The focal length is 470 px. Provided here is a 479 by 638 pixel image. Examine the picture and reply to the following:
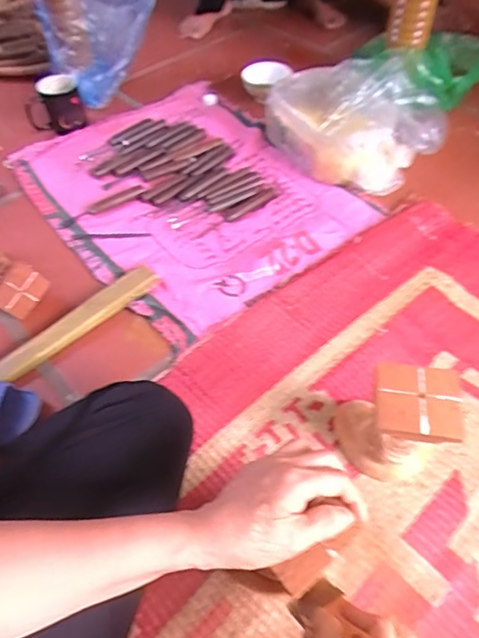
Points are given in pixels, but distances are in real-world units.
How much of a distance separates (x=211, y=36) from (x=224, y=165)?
53.5cm

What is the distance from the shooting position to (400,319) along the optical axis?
2.215 feet

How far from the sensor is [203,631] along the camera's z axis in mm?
478

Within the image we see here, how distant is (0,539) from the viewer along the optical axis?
32.1cm

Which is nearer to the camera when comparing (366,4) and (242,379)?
(242,379)

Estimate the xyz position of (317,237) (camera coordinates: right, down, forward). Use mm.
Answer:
(129, -135, 781)

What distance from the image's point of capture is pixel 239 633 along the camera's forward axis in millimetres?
475

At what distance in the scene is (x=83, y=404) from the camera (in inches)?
20.19

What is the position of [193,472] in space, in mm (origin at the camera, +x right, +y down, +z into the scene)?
(-54, 184, 565)

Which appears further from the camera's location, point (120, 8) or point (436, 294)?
point (120, 8)

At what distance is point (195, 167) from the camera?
0.890 meters

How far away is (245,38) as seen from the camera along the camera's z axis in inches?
41.71

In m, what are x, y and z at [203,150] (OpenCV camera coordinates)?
(-0.069, -0.326, 0.915)

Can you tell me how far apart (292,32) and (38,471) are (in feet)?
3.721

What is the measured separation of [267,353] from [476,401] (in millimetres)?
276

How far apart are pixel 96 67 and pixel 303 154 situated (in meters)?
0.442

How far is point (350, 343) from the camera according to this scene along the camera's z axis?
0.661m

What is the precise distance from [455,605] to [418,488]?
0.117 metres

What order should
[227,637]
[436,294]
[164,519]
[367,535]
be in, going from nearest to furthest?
[164,519], [227,637], [367,535], [436,294]

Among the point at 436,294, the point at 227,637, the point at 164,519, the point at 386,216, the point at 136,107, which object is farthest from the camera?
the point at 136,107

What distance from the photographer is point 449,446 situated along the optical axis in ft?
1.880

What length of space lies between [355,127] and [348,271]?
0.261 meters

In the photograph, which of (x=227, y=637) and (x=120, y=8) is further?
(x=120, y=8)
